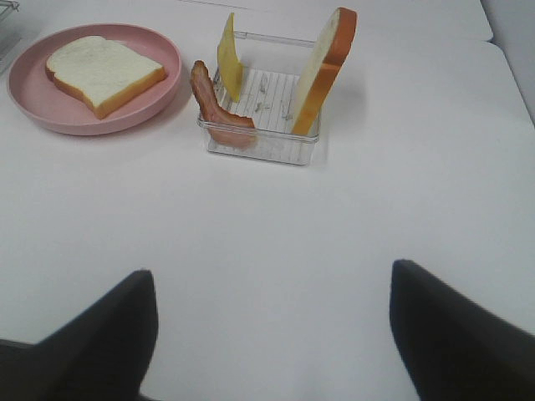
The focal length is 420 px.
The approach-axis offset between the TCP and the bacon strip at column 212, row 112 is 351 millimetres.
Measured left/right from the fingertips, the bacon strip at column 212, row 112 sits 52 millimetres left.
